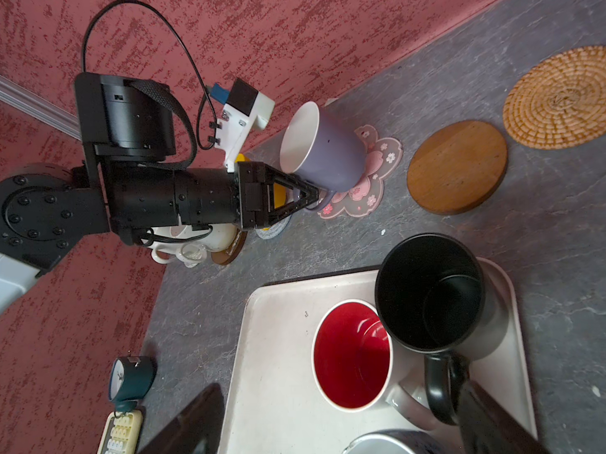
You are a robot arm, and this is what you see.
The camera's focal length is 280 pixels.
Turning the photo upside down by flipping it top to bottom, on which side would the black mug at (430, 292) appear, right or left?
A) right B) left
Answer:
A
Which side of the black mug at (430, 292) needs a block so the purple mug at (327, 150) can't slide sideways into it, left or right, from the camera's view?
A) right B) left
Answer:
B
Sliding a ruler held flat across the picture from its bottom edge upward, which of the purple mug at (327, 150) or the black mug at (430, 292) does the ruler reach first?
A) the black mug B) the purple mug
Answer:
A
